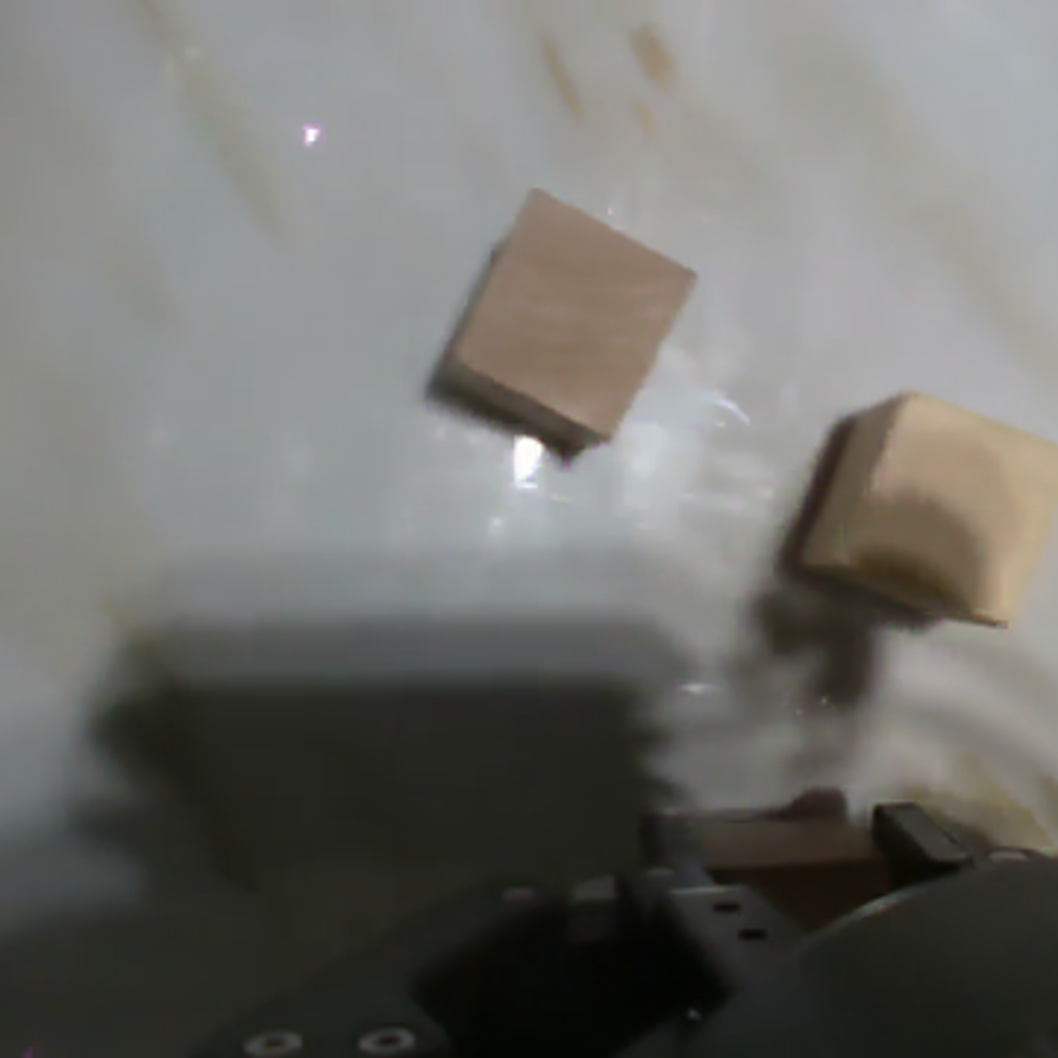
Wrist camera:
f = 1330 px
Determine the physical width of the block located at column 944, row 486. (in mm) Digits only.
36
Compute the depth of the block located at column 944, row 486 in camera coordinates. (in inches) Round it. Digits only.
8
